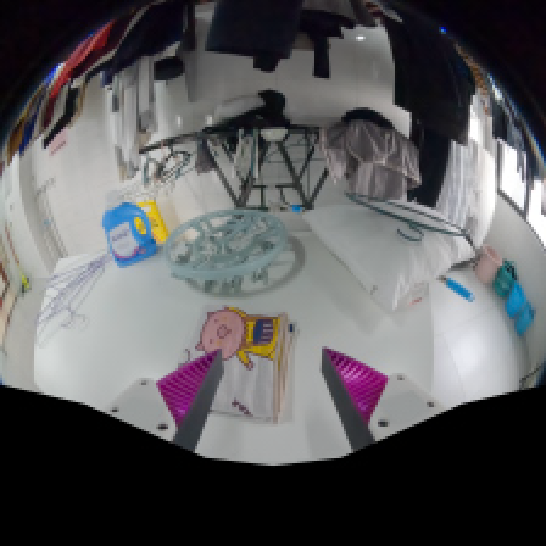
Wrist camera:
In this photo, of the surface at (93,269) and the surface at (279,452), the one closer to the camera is the surface at (279,452).
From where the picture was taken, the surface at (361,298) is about 17.3 in away.
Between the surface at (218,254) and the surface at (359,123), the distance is 38.3 in.
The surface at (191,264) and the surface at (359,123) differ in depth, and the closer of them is the surface at (191,264).
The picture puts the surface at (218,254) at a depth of 19.4 in.
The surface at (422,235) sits 14.8 in from the camera.
